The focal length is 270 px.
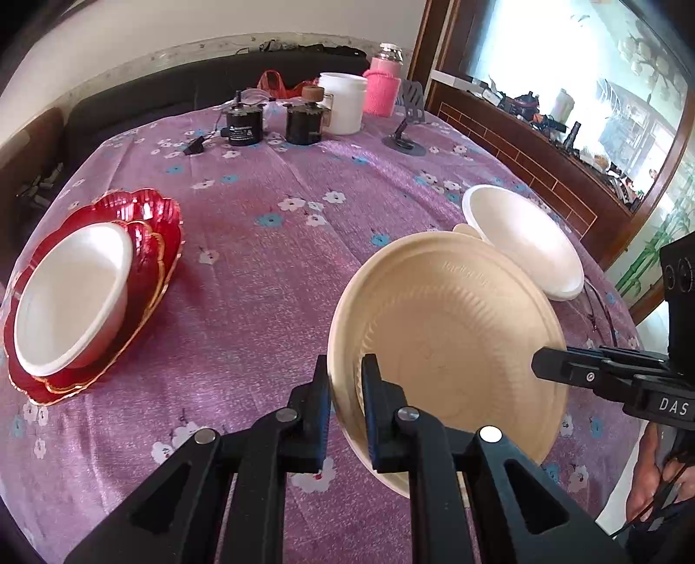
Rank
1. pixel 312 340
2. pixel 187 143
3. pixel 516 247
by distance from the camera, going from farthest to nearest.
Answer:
pixel 187 143
pixel 516 247
pixel 312 340

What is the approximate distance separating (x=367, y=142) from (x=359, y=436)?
43.8 centimetres

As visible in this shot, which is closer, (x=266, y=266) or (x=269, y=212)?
(x=266, y=266)

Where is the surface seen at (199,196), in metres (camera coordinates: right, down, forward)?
(-0.165, -0.108, 0.252)

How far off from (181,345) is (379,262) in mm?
142

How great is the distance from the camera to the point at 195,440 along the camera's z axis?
0.06m

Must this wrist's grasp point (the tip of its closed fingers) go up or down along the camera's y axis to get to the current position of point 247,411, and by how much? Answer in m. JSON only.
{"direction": "down", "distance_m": 0.036}

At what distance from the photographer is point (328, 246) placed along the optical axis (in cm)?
22.9

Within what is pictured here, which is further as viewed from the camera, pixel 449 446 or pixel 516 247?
pixel 516 247

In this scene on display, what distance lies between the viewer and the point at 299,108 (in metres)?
0.33

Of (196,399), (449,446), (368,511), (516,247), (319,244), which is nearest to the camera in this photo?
(449,446)

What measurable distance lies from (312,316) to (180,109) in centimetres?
143.1

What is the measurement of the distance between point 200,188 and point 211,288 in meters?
0.15

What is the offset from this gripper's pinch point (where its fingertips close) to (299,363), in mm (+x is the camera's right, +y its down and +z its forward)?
(-30, 11, 35)

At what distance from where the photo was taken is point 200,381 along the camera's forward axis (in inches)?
5.69

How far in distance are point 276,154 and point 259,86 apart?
85.3 cm

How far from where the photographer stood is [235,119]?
30.9cm

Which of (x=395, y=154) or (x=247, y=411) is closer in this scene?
(x=247, y=411)

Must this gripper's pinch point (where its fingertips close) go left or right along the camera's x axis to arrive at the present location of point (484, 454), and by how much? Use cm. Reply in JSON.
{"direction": "right", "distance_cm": 3.9}

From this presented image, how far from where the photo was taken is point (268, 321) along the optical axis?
0.591ft

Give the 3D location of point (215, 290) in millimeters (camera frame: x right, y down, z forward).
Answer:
(-100, -2, 186)

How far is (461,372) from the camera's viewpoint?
0.15 metres

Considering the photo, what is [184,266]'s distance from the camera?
0.20 metres

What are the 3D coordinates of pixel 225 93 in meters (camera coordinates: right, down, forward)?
(-0.604, -0.994, 0.944)

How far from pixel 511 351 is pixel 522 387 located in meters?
0.03

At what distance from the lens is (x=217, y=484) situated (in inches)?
2.14

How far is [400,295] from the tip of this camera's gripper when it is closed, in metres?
0.05
